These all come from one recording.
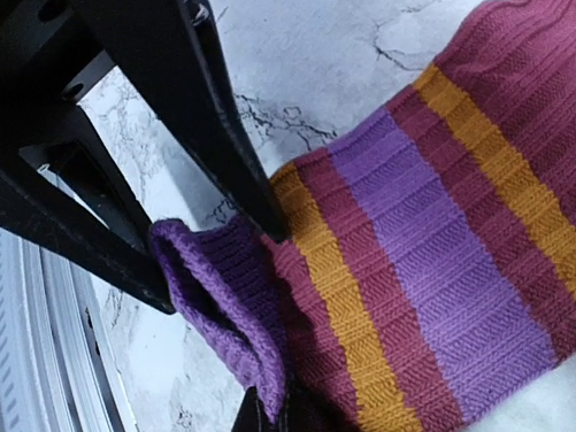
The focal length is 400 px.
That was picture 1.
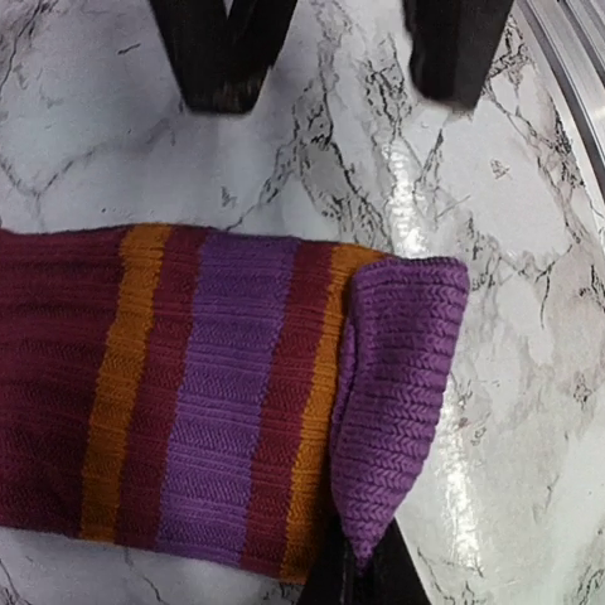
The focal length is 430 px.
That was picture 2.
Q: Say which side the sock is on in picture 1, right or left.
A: right
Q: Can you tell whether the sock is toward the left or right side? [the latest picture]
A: left
